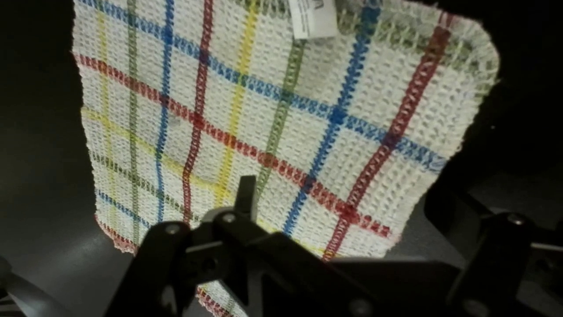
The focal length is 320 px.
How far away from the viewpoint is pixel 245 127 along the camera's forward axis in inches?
7.69

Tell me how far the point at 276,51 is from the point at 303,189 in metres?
0.080

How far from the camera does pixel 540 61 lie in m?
0.121

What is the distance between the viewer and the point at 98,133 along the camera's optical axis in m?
0.267

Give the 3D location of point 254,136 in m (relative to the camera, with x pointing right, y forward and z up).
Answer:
(-0.017, 0.195, 0.014)

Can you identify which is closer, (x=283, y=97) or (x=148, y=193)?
(x=283, y=97)

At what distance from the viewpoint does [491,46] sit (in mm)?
125

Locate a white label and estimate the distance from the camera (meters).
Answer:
(314,20), 0.149 meters

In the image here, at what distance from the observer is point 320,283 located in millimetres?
76

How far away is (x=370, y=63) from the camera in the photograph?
0.148 m

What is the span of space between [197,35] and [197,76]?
0.024 metres

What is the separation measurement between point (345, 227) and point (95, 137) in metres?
0.218

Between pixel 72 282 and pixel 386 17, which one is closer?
pixel 386 17

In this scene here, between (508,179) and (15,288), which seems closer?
(508,179)

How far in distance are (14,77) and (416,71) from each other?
341 mm

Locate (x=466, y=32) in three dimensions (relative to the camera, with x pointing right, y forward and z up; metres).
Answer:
(0.072, 0.127, 0.050)

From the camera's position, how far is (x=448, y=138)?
145 mm

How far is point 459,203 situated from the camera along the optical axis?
5.19 inches
